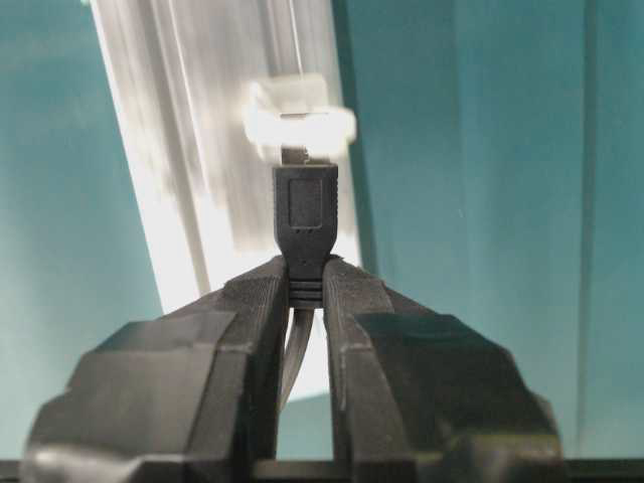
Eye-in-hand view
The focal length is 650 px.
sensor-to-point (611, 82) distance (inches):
8.5
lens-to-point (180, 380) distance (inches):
3.3
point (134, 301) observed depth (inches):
8.3
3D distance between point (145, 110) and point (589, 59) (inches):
5.6
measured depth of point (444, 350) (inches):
3.6
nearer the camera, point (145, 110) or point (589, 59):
point (145, 110)
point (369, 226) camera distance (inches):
8.5
